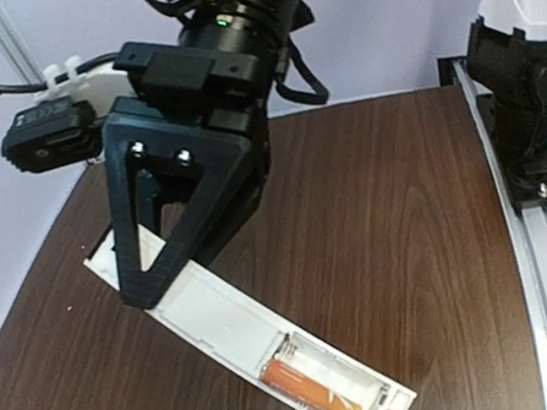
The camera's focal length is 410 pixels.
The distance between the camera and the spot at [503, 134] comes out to 39.3 cm.
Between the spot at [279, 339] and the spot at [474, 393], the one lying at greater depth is the spot at [474, 393].
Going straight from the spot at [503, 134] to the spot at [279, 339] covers 36.5 cm.
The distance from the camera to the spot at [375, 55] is 58.7 cm.
